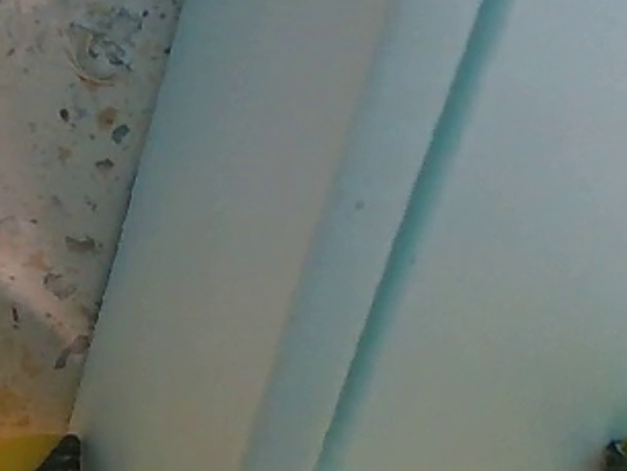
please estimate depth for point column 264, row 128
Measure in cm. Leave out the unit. 7.1
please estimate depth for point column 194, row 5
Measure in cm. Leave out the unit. 8.0
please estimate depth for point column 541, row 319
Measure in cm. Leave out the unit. 8.2
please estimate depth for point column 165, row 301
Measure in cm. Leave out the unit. 8.3
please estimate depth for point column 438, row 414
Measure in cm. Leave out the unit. 8.1
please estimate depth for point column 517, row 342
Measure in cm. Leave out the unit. 8.2
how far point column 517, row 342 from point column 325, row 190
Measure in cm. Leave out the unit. 2.9
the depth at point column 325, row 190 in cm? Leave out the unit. 6.5
